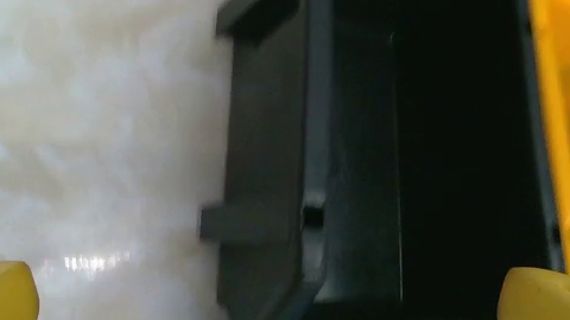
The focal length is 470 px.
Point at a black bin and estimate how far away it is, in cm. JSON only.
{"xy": [388, 183], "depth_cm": 24.4}
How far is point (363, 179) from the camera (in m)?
0.237
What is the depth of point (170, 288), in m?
0.181
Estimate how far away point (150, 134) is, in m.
0.191
